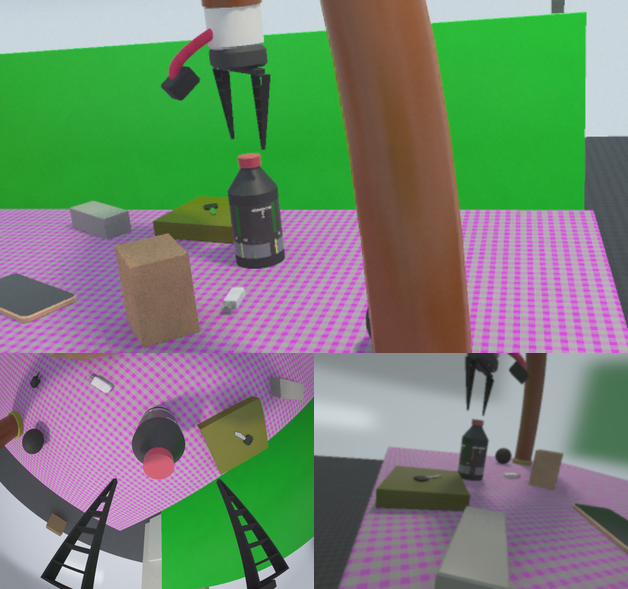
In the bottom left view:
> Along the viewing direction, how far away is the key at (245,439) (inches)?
8.5 in
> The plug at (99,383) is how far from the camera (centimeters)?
17.4 cm
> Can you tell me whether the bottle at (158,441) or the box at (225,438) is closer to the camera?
the bottle
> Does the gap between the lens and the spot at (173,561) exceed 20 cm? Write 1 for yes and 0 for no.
1
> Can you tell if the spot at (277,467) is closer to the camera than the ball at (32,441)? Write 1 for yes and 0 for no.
0
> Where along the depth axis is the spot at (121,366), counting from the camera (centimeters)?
16.6 cm
